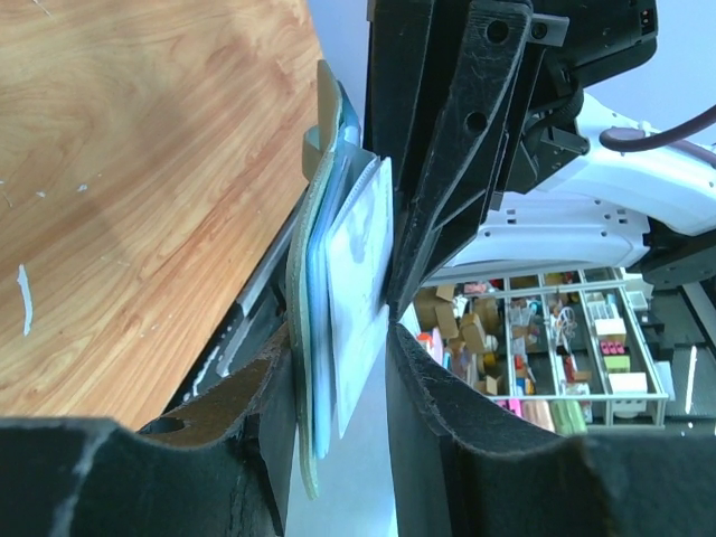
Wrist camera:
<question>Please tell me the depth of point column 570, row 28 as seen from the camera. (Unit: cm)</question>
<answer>Somewhere near 24 cm.</answer>
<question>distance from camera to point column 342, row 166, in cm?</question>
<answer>Maybe 13 cm.</answer>
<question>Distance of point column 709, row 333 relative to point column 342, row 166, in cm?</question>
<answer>Approximately 542 cm.</answer>
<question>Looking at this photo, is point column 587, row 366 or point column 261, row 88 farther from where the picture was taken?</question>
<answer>Point column 587, row 366 is the more distant one.</answer>
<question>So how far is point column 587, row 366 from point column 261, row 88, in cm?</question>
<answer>Estimated: 477 cm.</answer>
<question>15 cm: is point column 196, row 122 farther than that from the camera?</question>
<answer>Yes.</answer>
